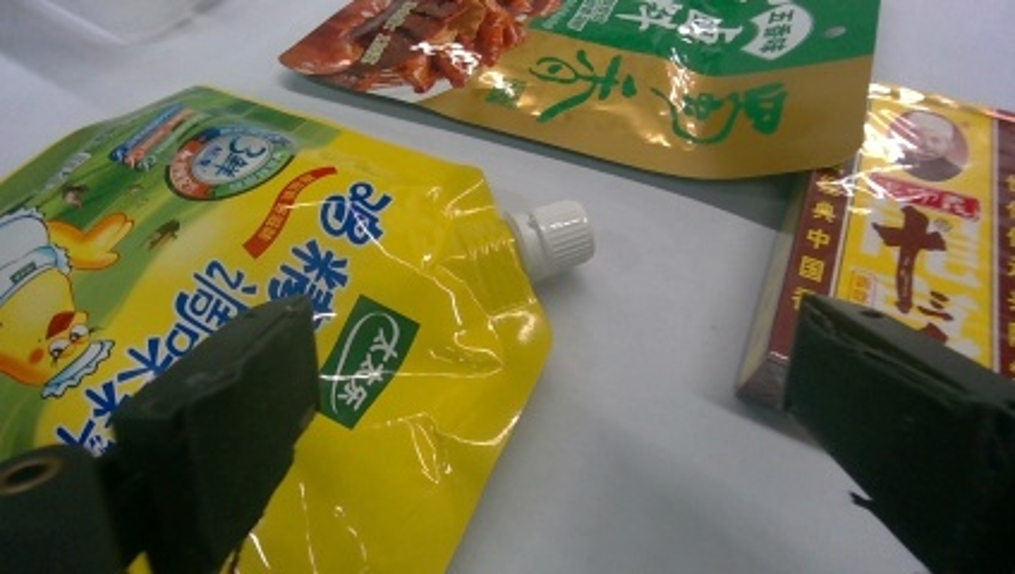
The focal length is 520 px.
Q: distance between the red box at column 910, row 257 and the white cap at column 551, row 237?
approx. 10 cm

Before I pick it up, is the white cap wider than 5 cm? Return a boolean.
false

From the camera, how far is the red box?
approx. 14 cm

